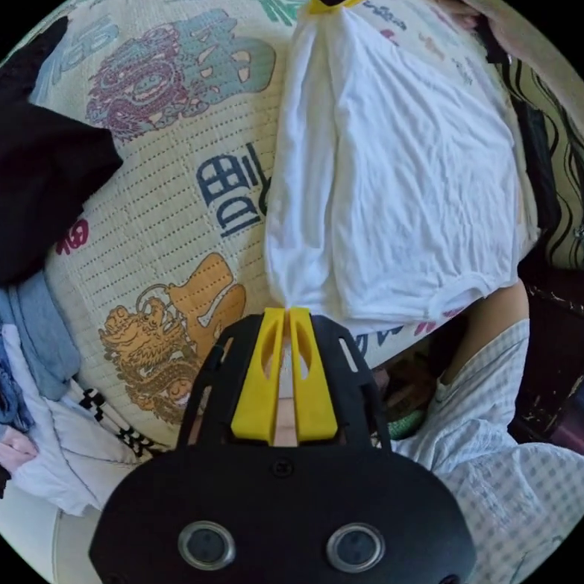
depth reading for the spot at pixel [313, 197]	16.6 centimetres
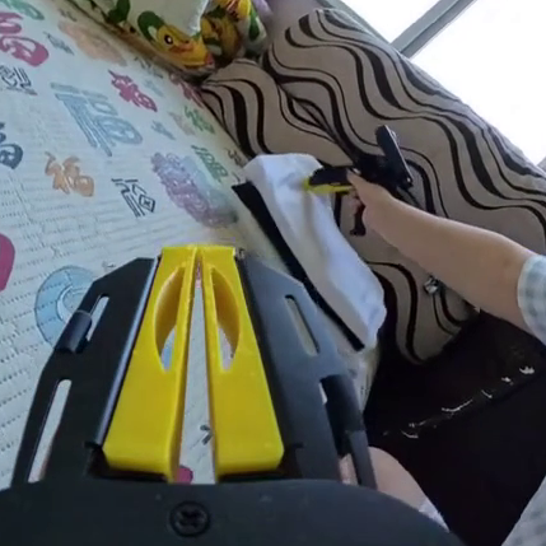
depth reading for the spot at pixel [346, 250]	72.5 centimetres
